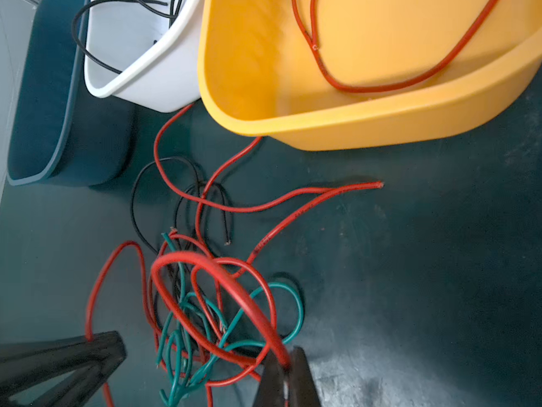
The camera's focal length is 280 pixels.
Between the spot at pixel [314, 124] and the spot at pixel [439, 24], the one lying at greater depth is the spot at pixel [439, 24].
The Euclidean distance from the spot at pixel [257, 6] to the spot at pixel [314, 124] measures 0.12 meters.
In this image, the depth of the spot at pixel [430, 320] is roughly 0.13 meters.
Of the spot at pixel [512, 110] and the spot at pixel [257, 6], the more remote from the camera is the spot at pixel [257, 6].
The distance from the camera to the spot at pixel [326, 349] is 0.16 meters.
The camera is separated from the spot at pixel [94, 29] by 0.26 meters.
